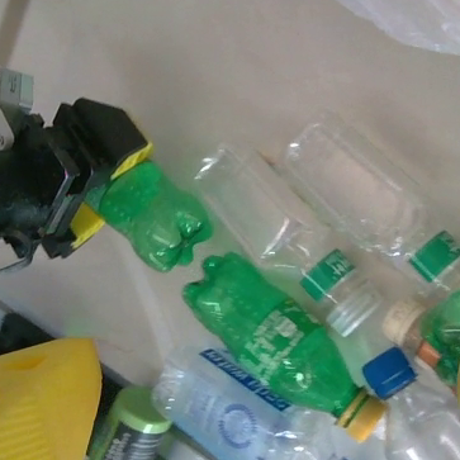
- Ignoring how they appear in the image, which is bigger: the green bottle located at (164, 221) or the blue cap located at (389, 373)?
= green bottle
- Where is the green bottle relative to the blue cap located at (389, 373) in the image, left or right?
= left
